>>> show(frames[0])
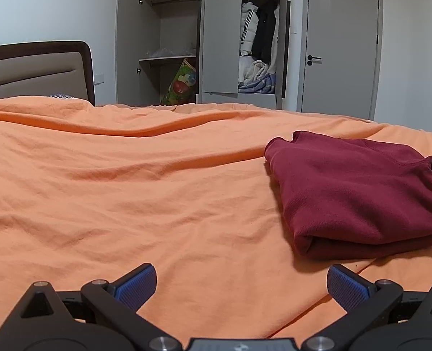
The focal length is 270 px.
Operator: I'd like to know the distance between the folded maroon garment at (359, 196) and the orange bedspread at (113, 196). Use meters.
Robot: 0.284
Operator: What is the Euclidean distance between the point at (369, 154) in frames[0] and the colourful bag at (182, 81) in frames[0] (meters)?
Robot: 3.000
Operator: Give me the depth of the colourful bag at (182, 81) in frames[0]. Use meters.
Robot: 3.037
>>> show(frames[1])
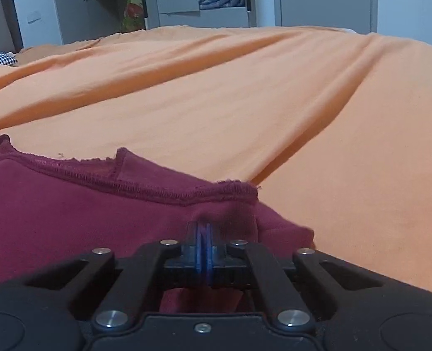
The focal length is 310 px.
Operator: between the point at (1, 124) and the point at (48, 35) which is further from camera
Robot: point at (48, 35)
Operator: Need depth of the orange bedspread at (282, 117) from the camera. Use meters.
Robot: 0.329
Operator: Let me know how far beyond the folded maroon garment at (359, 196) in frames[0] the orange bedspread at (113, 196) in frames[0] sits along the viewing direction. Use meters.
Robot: 0.090
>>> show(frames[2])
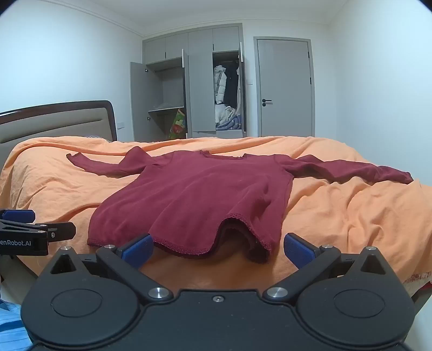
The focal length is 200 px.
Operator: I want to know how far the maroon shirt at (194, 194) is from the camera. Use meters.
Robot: 0.355
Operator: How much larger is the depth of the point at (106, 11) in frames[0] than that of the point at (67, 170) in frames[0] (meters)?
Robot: 1.917
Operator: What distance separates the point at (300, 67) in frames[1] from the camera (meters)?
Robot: 0.453
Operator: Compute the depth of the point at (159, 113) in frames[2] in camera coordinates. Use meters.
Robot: 3.665
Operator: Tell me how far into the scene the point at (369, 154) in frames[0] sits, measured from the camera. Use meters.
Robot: 0.303
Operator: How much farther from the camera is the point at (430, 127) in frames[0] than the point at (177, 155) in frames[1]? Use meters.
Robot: 1.699
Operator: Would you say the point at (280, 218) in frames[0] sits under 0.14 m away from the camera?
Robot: no
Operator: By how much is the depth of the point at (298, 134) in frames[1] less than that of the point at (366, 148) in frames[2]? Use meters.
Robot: 1.585
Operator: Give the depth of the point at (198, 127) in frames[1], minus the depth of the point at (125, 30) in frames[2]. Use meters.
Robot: -1.984
